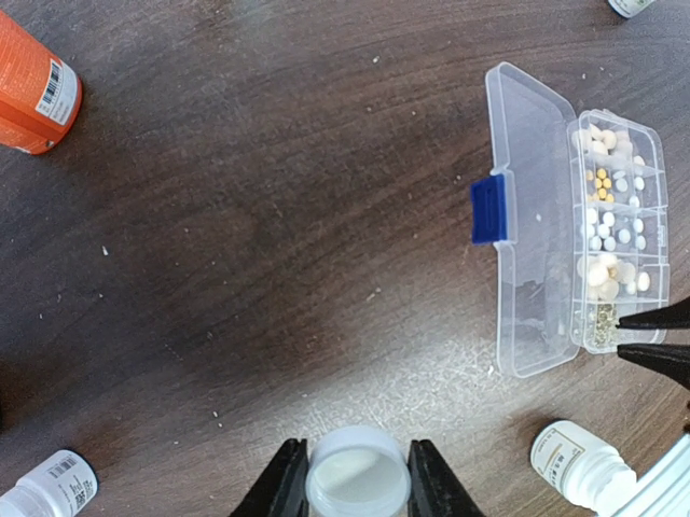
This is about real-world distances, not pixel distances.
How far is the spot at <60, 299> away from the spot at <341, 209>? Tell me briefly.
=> About 151 mm, straight-line.
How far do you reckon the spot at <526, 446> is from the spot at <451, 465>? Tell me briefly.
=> About 45 mm, straight-line.
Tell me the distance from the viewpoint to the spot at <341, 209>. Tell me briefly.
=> Roughly 157 mm from the viewpoint.
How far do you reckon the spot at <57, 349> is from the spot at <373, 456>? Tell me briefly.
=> Best guess: 172 mm.
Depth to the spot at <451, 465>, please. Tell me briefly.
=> Looks like 162 mm.
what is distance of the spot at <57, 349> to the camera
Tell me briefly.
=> That's 143 mm.
